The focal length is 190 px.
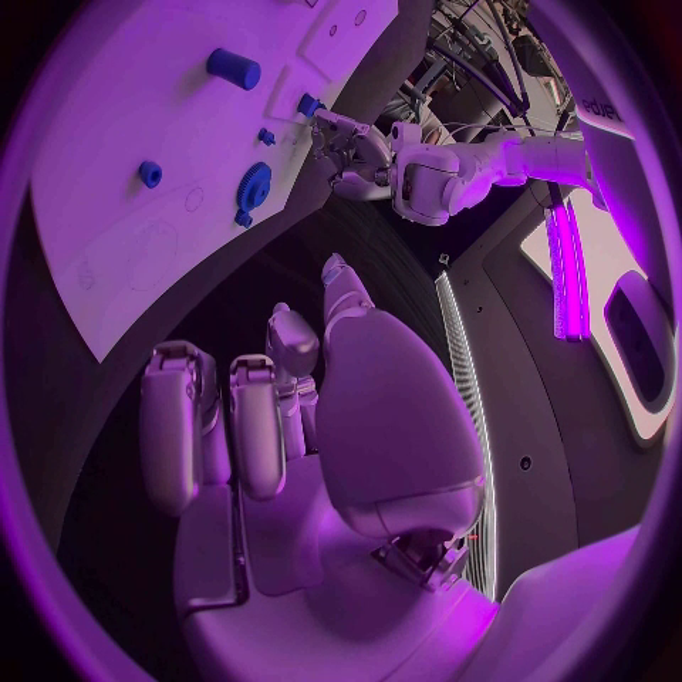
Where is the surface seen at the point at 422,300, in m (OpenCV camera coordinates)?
(0.927, -0.341, 1.915)

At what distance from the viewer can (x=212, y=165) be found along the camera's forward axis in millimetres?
136

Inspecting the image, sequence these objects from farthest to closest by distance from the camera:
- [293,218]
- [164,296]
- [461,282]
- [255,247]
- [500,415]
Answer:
1. [461,282]
2. [500,415]
3. [293,218]
4. [255,247]
5. [164,296]

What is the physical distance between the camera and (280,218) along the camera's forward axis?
0.416 m

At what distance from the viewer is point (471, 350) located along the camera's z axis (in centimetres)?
159.4

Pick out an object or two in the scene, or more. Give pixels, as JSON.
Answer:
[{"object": "board", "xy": [128, 115]}]

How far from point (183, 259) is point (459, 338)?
7.245 feet

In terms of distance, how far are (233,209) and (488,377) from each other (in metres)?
1.852

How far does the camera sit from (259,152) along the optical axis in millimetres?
187

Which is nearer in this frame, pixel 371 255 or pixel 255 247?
pixel 255 247

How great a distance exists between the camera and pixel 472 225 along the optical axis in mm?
2049

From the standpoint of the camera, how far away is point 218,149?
5.02 inches

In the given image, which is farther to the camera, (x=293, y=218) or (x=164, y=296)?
(x=293, y=218)

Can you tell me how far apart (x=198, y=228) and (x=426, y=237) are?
105.07 inches

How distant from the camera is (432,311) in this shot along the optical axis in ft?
6.582

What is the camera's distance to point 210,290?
0.986ft

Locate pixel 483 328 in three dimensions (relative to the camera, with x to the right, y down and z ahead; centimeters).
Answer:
(144.8, -8.9, 155.3)

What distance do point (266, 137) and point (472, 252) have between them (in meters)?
2.842
